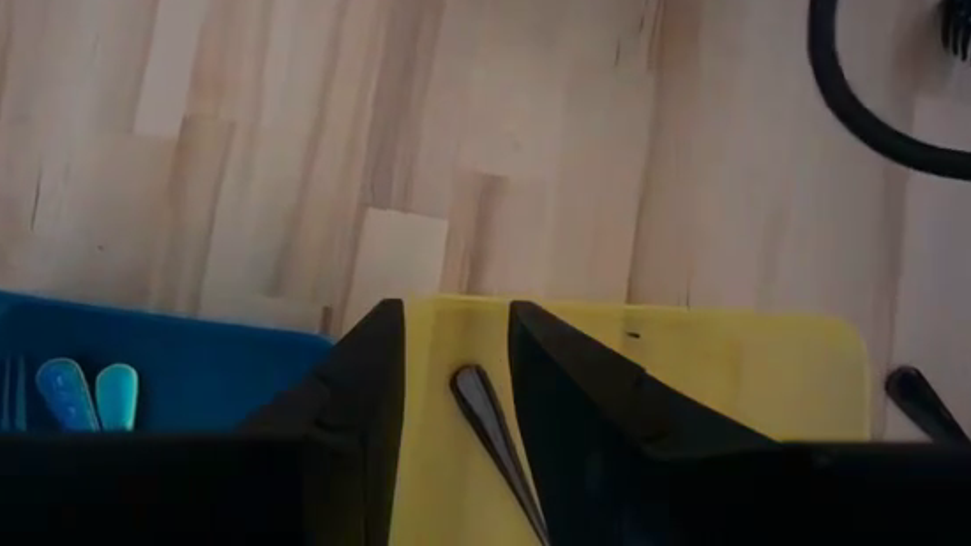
Tell me if the gripper is on the right or left side of the dark fork at pixel [4, 371] as shown in the photo.

right

which direction does the dark fork at pixel [4, 371] need to be dragged to reach the yellow tray at pixel [774, 368], right or left?

right

